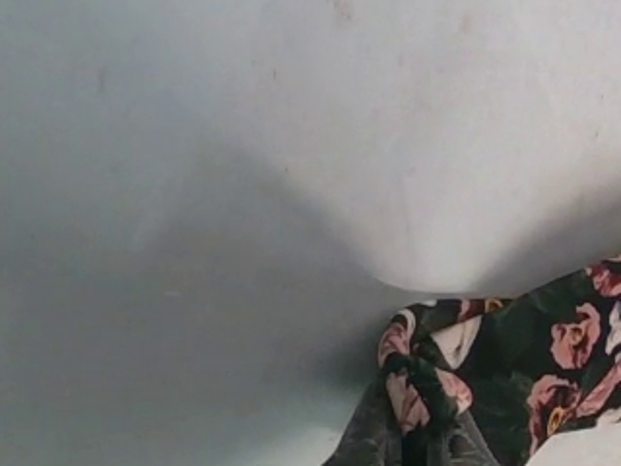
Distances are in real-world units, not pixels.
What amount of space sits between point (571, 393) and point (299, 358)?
3.26 inches

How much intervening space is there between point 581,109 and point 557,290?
0.04 metres

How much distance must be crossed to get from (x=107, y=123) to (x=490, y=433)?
0.09 meters

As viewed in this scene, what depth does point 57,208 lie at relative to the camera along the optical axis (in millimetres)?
105

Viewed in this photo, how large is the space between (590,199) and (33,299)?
5.37 inches

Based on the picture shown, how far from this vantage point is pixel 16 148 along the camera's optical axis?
10.0cm

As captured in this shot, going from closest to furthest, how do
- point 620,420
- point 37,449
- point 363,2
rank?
1. point 37,449
2. point 363,2
3. point 620,420

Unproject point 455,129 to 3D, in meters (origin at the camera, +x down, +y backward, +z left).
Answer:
(-0.019, -0.154, -0.027)

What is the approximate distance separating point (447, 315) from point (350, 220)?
3.3 centimetres

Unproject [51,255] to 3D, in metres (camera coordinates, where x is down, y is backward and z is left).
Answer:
(0.003, -0.106, 0.031)

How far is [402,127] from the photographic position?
143 millimetres

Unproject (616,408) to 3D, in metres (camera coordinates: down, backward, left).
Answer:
(0.048, -0.217, -0.084)

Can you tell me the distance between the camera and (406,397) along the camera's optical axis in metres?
0.13

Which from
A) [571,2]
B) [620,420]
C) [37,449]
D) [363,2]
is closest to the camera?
[37,449]

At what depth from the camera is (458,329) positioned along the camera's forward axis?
16.0cm

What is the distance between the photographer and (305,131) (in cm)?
12.9

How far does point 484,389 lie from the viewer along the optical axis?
6.43 inches

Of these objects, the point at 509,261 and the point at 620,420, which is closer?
the point at 509,261

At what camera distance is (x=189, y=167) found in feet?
0.38

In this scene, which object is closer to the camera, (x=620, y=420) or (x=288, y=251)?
(x=288, y=251)

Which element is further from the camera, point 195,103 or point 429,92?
point 429,92

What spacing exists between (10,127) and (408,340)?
0.08 meters

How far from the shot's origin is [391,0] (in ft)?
0.44
